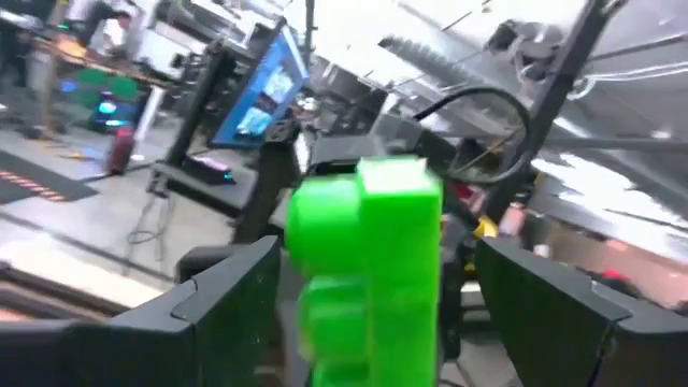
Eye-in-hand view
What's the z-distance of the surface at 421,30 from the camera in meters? 4.11
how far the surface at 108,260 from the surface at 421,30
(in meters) 3.89
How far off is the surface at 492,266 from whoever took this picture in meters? 0.10
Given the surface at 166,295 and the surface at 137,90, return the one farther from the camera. surface at 137,90
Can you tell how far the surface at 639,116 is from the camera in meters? 3.70
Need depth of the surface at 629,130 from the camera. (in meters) 3.88
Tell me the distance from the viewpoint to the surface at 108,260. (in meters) 2.21
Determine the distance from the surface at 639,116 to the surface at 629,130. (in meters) 0.22
